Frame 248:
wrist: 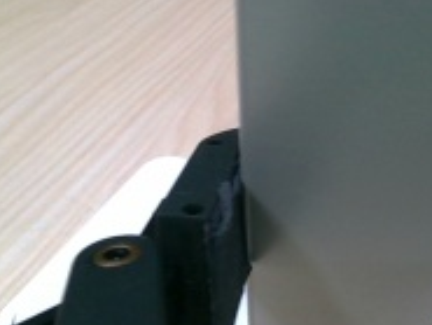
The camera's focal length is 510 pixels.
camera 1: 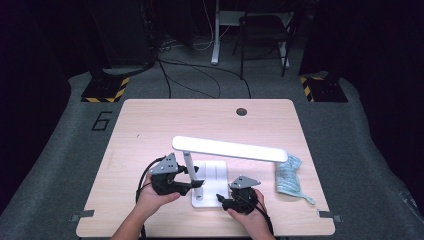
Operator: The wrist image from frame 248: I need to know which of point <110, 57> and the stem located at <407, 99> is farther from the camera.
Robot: point <110, 57>
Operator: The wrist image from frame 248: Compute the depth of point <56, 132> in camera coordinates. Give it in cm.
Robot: 31.6 cm
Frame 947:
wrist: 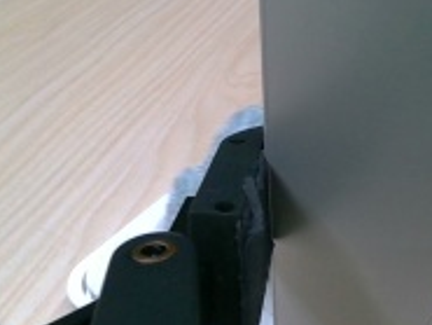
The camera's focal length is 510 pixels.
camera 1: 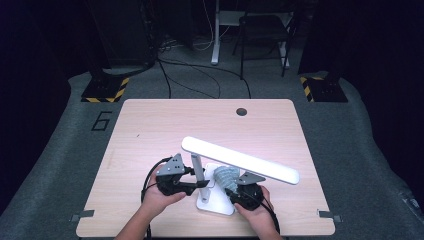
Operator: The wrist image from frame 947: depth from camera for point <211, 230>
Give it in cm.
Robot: 7.7 cm
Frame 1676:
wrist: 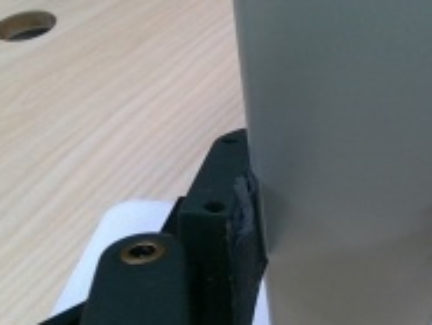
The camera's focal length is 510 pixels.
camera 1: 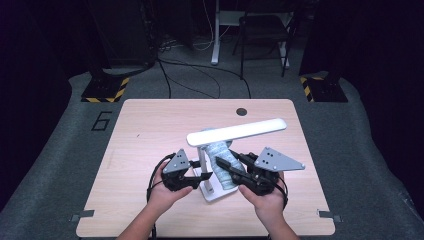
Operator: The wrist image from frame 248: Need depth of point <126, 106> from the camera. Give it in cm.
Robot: 33.0 cm
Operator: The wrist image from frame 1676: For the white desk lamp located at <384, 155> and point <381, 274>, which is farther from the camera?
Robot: point <381, 274>
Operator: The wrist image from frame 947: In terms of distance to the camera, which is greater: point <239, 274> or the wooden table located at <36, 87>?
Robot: the wooden table located at <36, 87>
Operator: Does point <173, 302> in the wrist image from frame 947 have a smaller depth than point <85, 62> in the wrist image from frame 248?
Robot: yes
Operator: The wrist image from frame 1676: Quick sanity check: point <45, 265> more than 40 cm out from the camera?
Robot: no
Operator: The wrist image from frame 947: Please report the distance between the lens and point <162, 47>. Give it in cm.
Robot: 39.1 cm
